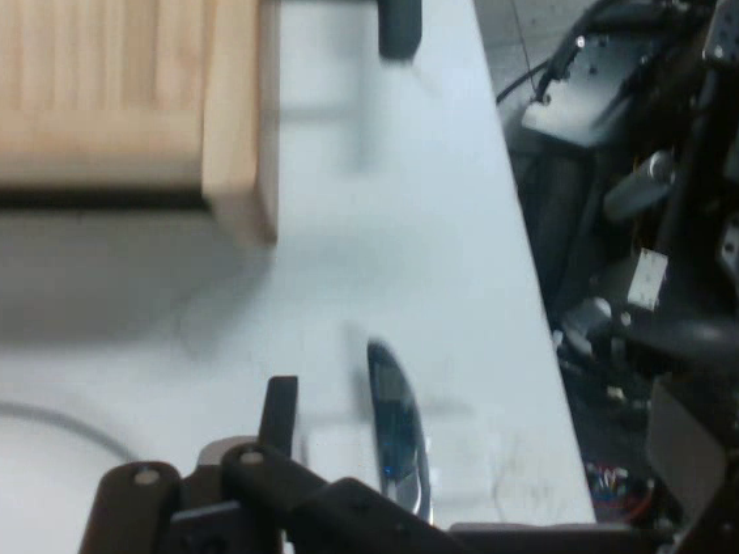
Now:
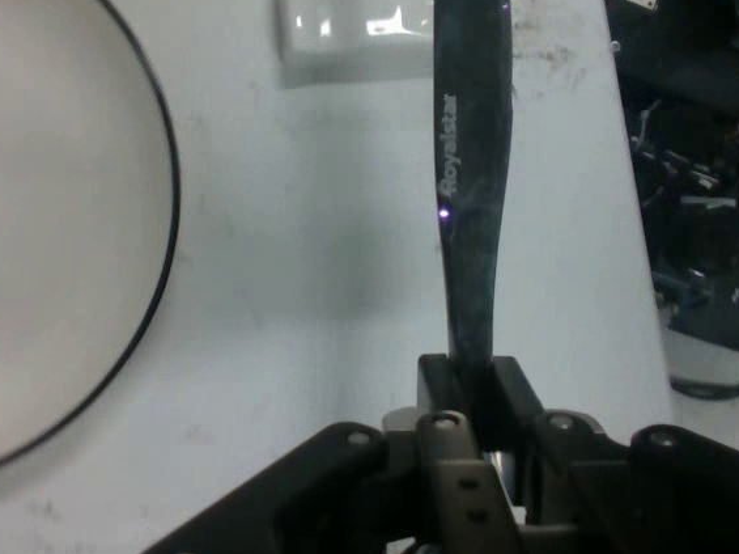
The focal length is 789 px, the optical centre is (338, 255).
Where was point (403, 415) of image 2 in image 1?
out of view
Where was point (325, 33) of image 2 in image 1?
hidden
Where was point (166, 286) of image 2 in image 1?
out of view
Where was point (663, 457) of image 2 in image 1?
on the gripper
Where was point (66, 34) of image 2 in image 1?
hidden
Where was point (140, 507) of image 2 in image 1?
out of view
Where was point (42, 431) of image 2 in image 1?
out of view
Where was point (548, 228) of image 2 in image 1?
out of view
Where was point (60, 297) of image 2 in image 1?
out of view
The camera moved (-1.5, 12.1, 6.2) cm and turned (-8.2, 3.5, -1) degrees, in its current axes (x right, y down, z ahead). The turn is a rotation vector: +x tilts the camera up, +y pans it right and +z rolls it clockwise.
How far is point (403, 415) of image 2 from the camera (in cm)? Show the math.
In image 1: out of view, so can't triangulate
Depth ~ 15.3 cm
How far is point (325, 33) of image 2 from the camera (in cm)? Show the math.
In image 1: hidden, so can't triangulate
Depth ~ 25.6 cm
